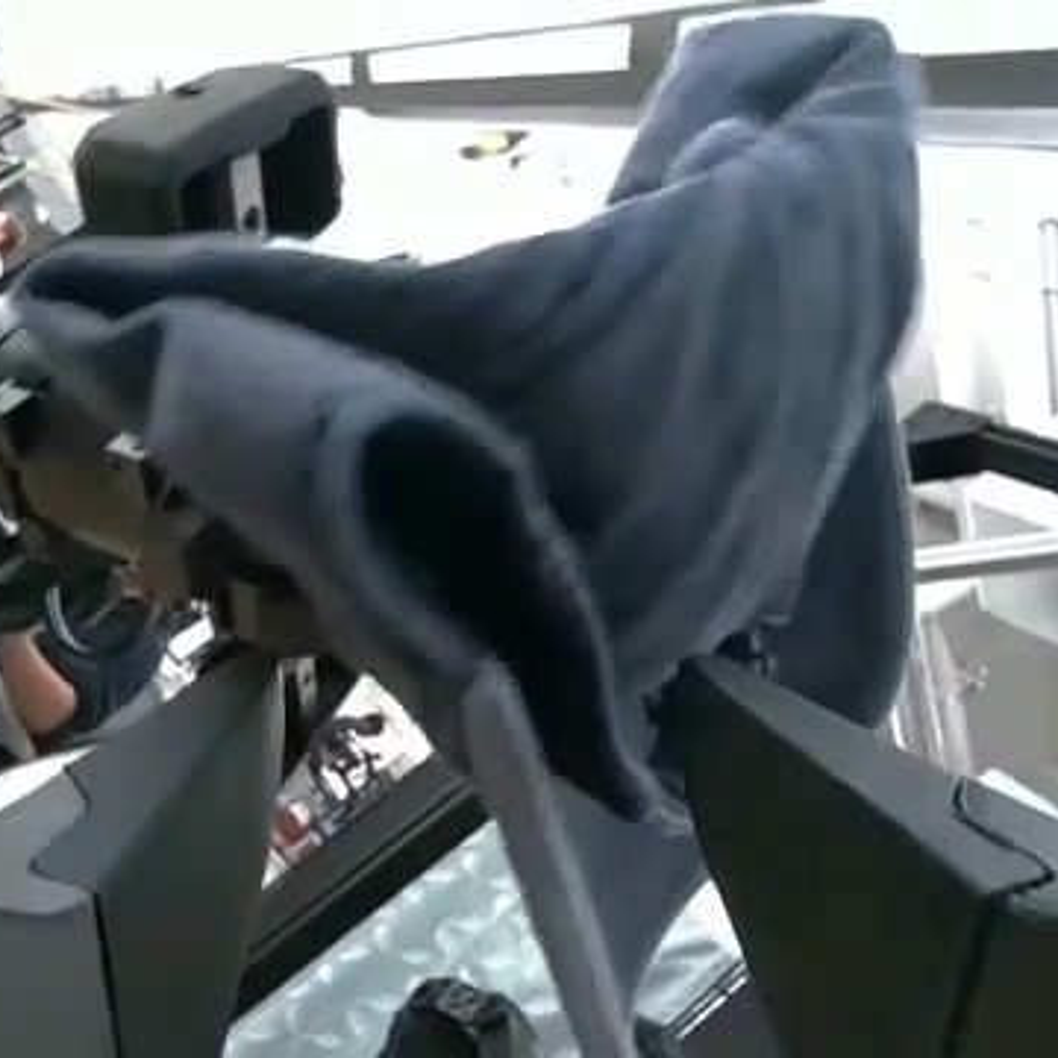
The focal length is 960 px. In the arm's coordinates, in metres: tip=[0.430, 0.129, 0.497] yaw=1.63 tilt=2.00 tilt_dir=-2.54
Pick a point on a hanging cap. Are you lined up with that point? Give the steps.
Hanging cap: pixel (642, 504)
Going straight down, the gripper lands at: (497, 704)
Offset right in the picture ~ -0.006 m (measured in the arm's xy plane; from this camera angle, the point appears right of the landing spot)
Offset up in the picture ~ 0.000 m
Picture right, in the arm's axes = (cos(yaw), sin(yaw)) = (cos(1.63), sin(1.63)) = (-0.059, 0.998)
Picture up, in the arm's axes = (-sin(yaw), cos(yaw)) = (-0.998, -0.059)
Move = offset right * picture right + offset up * picture up = -0.006 * (-0.059, 0.998) + 0.000 * (-0.998, -0.059) = (0.000, -0.006) m
Goal = tip + move = (0.430, 0.129) + (0.000, -0.006) = (0.430, 0.123) m
Distance to move = sqrt(0.000**2 + (-0.006)**2) = 0.006 m
Lined up (within 0.02 m)? 0.006 < 0.02, so yes
